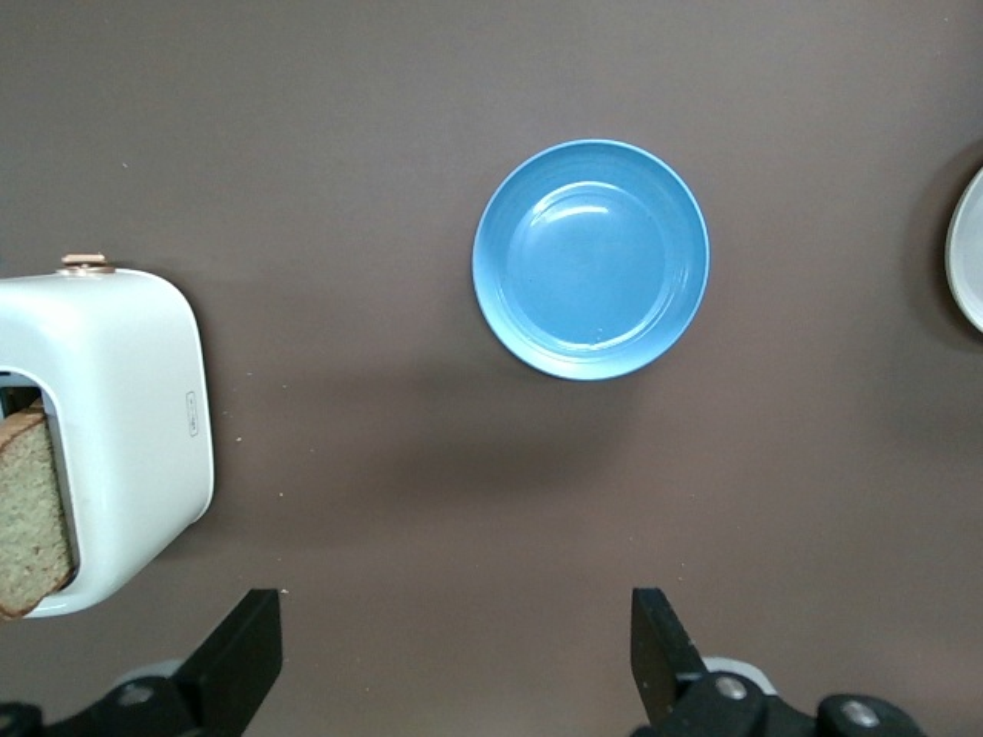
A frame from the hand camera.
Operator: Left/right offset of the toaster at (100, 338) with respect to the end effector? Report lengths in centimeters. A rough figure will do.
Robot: Close to 25cm left.
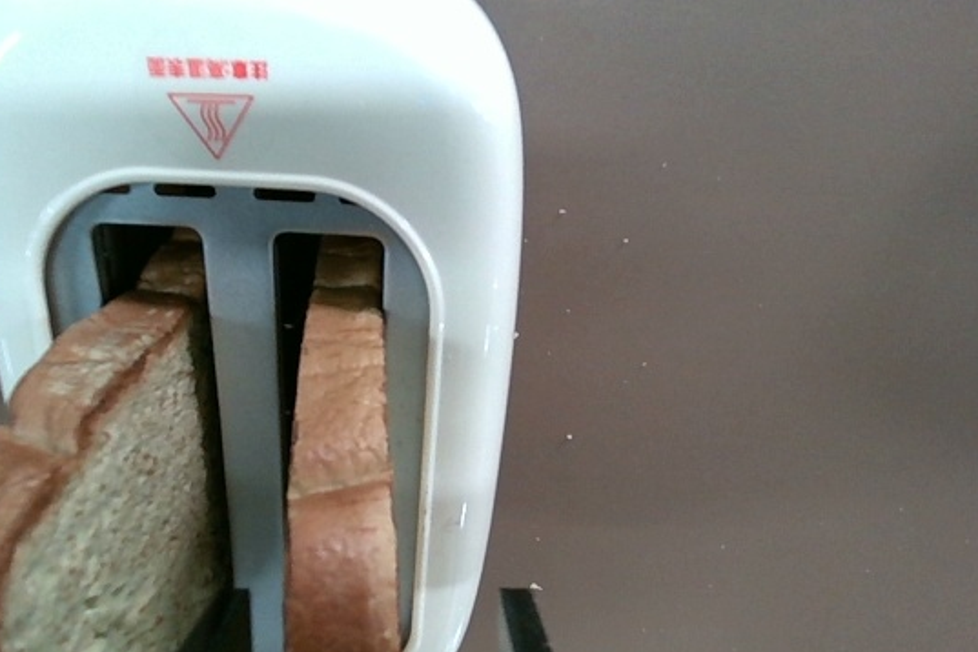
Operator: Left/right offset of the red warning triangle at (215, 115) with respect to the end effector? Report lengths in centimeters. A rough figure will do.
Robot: Close to 3cm left.
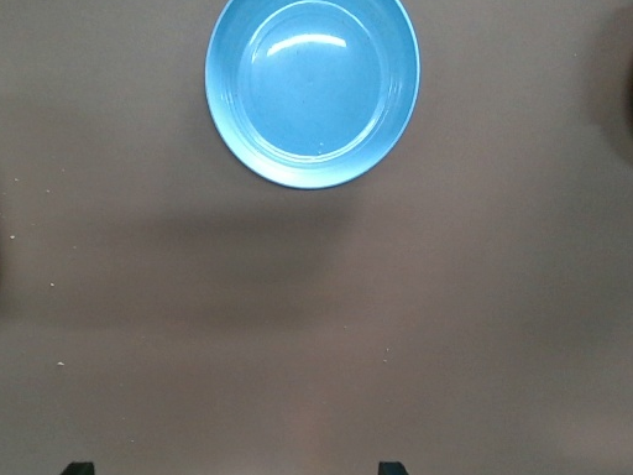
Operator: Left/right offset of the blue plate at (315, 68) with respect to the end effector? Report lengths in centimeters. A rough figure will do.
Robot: Close to 5cm right.
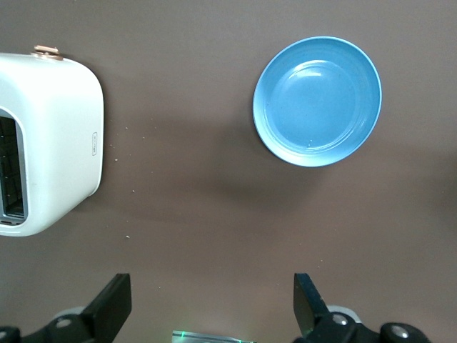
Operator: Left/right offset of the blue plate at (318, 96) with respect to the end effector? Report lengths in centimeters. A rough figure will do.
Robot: Close to 15cm right.
